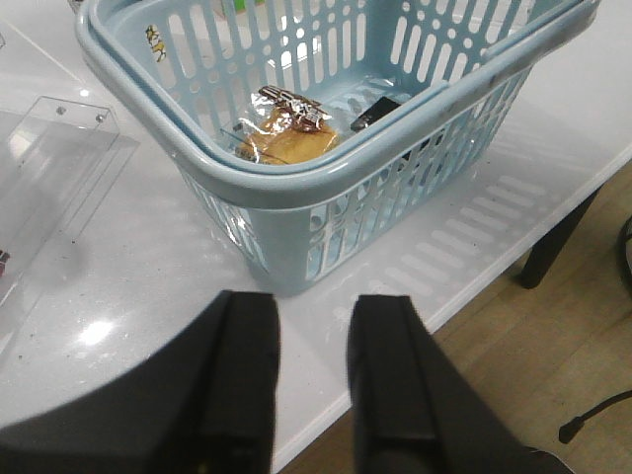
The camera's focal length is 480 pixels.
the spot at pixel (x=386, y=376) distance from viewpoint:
8 cm
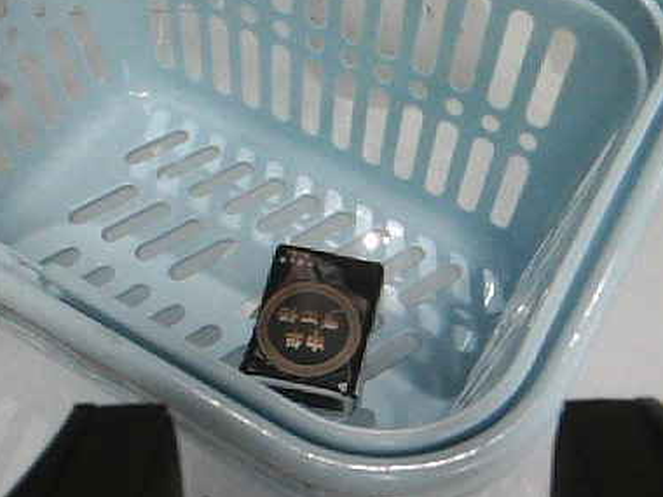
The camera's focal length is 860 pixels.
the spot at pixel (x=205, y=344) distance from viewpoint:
43 cm
